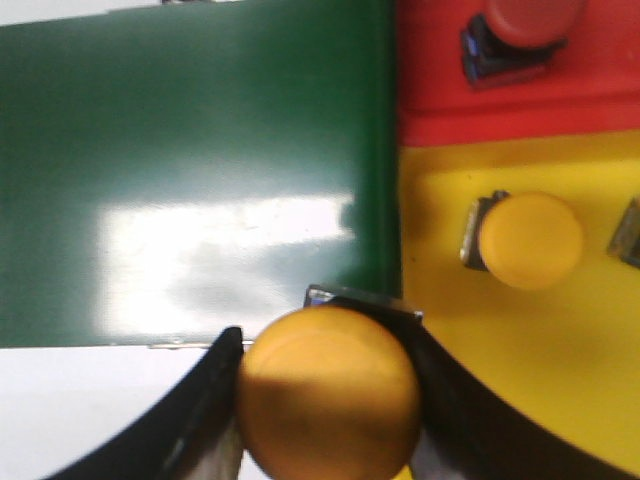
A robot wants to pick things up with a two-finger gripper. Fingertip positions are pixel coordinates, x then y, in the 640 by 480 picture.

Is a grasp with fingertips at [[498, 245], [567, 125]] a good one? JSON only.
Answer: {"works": false, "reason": "finger_hits_object"}

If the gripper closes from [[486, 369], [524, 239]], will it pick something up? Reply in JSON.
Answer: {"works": false, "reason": "finger_hits_object"}

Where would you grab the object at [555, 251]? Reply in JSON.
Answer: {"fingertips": [[502, 303], [526, 168]]}

